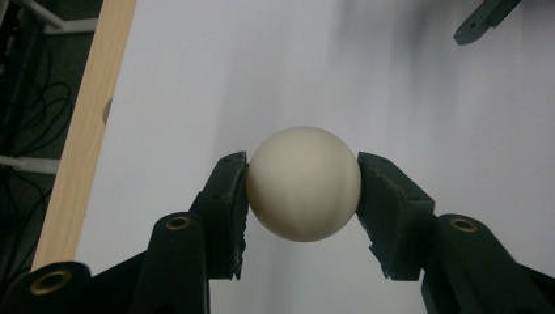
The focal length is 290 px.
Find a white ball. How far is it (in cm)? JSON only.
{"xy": [303, 173], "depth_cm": 7.8}
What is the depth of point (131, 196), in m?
0.363
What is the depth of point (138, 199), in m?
0.359
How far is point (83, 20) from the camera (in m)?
1.455
